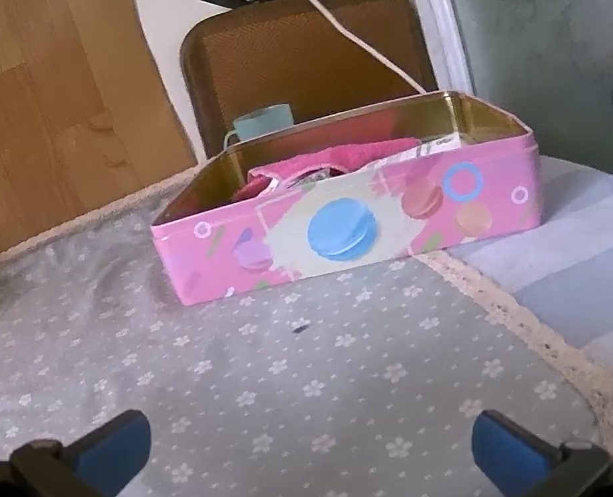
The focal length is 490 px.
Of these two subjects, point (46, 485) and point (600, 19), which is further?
point (600, 19)

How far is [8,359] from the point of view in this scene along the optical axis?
41.8 centimetres

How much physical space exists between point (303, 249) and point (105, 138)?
1.458ft

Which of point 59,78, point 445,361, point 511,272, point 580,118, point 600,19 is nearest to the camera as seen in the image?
point 445,361

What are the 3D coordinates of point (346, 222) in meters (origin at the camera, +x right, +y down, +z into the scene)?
(0.029, -0.019, 0.356)

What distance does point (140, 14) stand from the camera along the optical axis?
62.6cm

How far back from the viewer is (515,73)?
0.595 metres

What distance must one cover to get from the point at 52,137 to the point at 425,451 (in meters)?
0.655

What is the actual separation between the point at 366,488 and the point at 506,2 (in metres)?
0.593

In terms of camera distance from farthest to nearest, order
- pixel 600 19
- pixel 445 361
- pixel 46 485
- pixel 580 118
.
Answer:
pixel 580 118 > pixel 600 19 > pixel 445 361 > pixel 46 485

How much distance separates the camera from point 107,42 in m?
0.620

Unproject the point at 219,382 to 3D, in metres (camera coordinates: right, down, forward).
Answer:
(-0.054, 0.082, 0.292)

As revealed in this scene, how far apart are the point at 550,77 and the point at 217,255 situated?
1.485 ft

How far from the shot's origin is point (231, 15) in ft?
2.122

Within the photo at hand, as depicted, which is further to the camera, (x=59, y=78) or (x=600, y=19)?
(x=59, y=78)

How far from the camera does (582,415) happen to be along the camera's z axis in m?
0.191

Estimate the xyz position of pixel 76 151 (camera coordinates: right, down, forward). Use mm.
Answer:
(-332, -146, 657)

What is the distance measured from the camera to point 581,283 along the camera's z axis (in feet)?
0.891

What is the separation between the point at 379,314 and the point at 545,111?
1.406ft

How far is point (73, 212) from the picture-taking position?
2.240ft

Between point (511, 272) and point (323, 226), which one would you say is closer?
point (511, 272)

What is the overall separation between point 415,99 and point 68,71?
18.72 inches

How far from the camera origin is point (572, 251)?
0.995 ft
